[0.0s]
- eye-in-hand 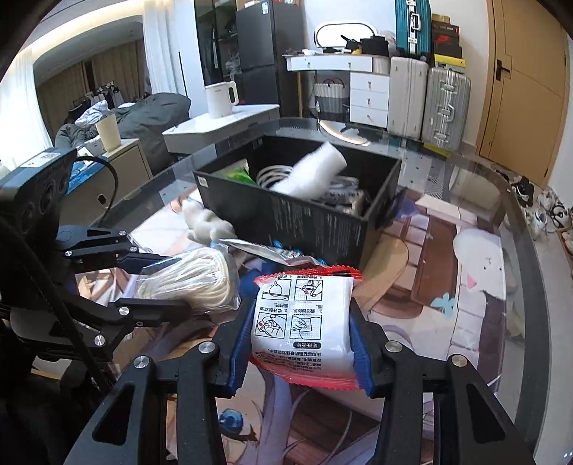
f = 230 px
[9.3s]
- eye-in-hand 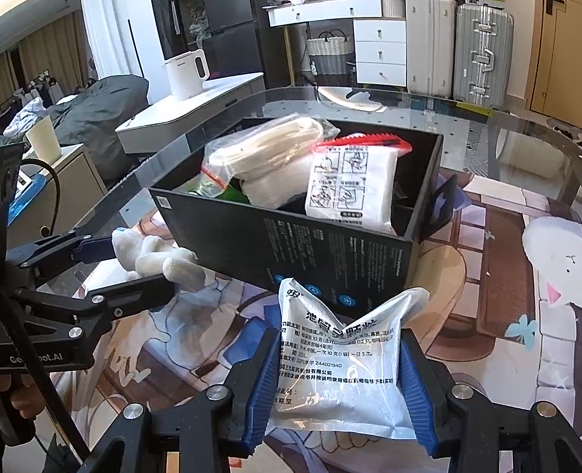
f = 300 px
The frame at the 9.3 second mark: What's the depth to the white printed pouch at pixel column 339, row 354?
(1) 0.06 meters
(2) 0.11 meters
(2)
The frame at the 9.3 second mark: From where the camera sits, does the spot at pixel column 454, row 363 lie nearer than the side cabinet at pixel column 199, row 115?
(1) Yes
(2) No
(1)
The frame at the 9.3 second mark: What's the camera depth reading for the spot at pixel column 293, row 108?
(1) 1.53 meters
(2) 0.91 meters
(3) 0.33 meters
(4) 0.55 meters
(4)
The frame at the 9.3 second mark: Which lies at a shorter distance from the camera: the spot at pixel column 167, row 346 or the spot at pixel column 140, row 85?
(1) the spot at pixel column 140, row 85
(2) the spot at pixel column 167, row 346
(2)
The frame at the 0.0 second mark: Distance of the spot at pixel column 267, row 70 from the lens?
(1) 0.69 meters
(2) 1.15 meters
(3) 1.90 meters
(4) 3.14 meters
(3)
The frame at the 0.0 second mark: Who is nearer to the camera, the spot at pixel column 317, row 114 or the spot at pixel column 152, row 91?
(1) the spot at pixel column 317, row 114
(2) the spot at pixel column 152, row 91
(1)
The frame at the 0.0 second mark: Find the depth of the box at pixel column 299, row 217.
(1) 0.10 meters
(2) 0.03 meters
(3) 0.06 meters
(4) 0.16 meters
(4)
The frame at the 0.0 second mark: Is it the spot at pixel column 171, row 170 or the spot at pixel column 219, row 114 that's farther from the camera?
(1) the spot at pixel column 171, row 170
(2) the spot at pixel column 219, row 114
(2)
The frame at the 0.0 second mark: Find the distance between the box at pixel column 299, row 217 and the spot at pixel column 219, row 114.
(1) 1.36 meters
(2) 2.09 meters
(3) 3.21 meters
(1)
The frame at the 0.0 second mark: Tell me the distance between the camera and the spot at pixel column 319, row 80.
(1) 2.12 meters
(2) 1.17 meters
(1)
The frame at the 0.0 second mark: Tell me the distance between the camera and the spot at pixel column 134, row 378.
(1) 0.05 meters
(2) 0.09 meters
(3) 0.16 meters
(1)
